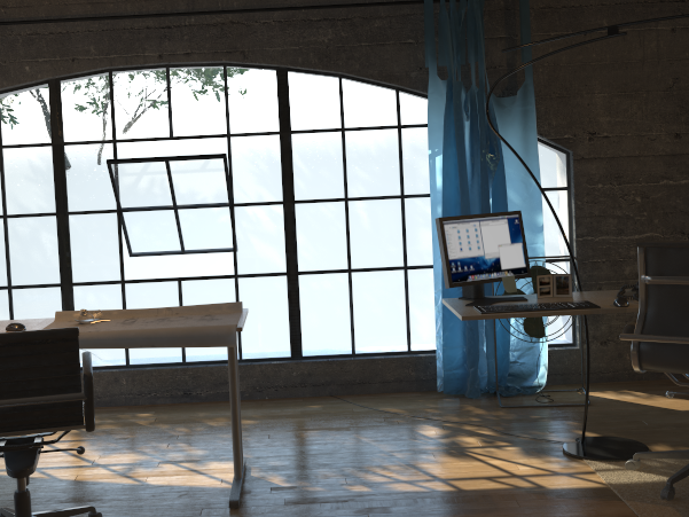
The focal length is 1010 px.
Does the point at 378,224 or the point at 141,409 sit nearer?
the point at 141,409

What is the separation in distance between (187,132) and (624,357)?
14.6 metres

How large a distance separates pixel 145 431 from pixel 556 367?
8.04ft

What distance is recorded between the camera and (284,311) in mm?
17477

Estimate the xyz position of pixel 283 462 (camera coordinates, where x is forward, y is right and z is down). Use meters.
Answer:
(4.76, -0.29, 0.95)

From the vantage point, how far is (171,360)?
2196 cm

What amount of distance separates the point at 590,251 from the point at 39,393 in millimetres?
3625

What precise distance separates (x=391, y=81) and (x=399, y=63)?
4.6 inches

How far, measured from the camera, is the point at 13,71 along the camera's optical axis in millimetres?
5801

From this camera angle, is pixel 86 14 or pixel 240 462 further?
pixel 86 14

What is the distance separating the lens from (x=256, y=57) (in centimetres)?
587

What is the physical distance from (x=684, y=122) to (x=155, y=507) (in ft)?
12.5

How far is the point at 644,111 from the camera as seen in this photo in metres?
6.01

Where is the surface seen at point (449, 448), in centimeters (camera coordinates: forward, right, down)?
(489, 50, 90)

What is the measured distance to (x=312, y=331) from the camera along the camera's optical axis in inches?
671

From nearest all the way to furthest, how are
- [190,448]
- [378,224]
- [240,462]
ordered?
1. [240,462]
2. [190,448]
3. [378,224]

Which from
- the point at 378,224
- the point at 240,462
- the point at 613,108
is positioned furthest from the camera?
the point at 378,224

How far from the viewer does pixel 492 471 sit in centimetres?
452

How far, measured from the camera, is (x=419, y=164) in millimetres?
17798

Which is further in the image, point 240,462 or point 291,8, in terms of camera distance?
point 291,8

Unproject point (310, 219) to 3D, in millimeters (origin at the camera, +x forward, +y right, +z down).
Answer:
(18164, -623, -703)

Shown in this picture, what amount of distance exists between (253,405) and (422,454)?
55.7 inches

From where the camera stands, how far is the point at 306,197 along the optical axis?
18.4m
